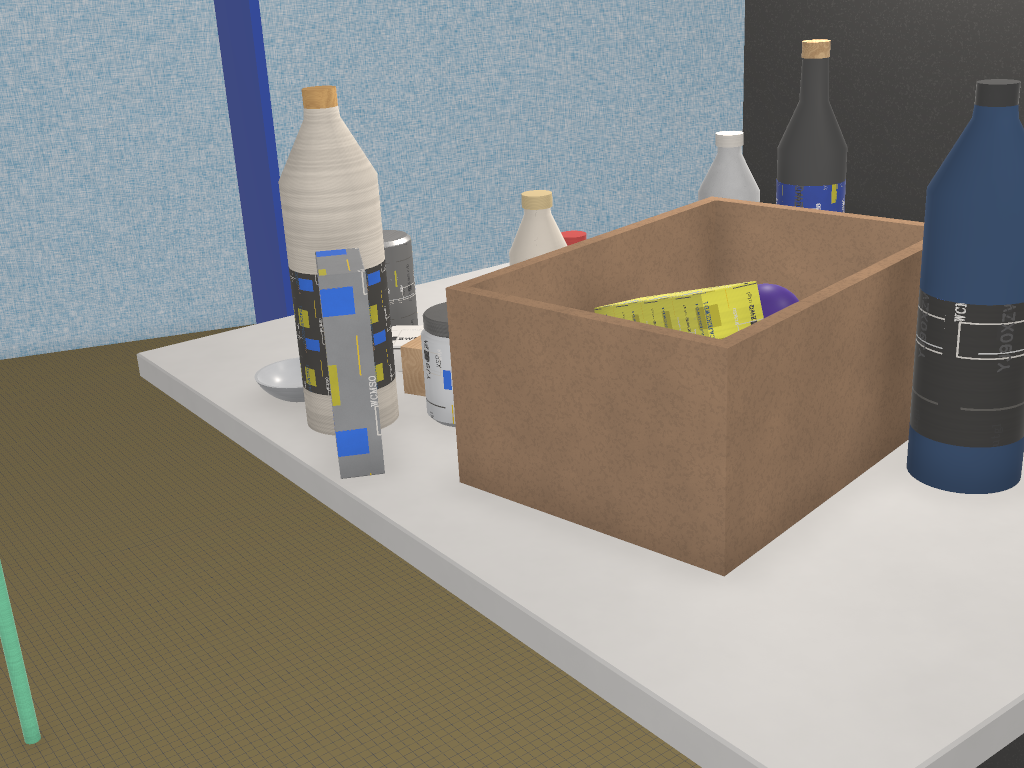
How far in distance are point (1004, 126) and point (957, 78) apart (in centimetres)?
76.5

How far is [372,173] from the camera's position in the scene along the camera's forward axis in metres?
1.065

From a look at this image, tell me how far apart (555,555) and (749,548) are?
0.141 m

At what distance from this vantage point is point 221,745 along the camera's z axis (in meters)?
2.168

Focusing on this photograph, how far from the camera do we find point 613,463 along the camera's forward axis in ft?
2.905

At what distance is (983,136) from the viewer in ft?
2.859

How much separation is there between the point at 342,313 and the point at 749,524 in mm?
366

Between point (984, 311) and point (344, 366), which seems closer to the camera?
point (984, 311)

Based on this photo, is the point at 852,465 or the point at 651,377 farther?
the point at 852,465

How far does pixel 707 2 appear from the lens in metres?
4.673

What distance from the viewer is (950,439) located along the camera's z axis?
3.070 ft

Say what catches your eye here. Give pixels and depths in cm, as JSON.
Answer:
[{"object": "box", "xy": [695, 310], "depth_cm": 88.9}]

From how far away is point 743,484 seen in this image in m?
0.839

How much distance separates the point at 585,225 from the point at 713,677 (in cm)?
416.8

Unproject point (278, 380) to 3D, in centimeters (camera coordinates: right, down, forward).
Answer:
(-24.0, -0.4, 123.8)

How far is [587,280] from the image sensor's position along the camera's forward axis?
1.065m

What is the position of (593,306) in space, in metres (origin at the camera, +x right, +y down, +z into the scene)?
(0.073, -0.070, 1.080)

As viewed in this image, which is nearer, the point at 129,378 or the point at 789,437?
the point at 789,437
